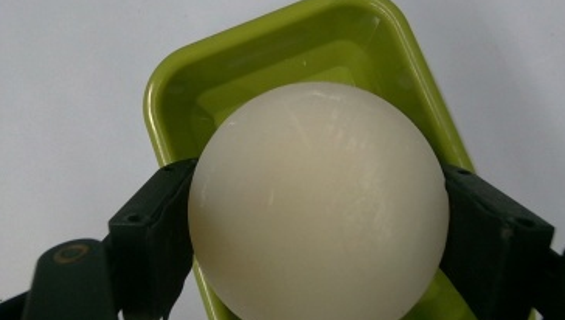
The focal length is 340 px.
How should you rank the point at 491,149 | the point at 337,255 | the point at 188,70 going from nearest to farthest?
the point at 337,255 → the point at 188,70 → the point at 491,149

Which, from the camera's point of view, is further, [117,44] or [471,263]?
[117,44]

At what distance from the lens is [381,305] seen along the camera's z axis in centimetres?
7.1

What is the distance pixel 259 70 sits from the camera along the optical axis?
0.418ft

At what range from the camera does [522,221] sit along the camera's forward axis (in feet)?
0.219

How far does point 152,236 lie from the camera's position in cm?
6.4

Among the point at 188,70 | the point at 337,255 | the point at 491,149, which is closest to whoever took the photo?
the point at 337,255

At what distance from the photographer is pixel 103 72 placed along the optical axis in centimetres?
15.4

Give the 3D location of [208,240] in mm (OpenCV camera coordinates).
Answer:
(-17, 18, 76)

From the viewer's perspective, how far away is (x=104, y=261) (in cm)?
6.2

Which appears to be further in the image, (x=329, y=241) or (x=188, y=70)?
(x=188, y=70)

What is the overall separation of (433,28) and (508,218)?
4.14 inches

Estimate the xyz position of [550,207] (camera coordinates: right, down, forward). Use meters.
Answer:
(0.105, 0.019, 0.134)

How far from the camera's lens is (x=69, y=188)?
149 mm

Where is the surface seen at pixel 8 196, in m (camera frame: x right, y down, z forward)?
(-0.125, 0.017, 0.151)

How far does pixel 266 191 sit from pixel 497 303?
0.173ft

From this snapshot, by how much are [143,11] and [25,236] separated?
116 millimetres

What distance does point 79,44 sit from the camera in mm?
157

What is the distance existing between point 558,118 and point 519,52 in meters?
0.031

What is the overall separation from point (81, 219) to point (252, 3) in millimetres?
123

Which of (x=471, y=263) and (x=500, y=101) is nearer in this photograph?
(x=471, y=263)

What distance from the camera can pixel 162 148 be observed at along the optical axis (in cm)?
11.0
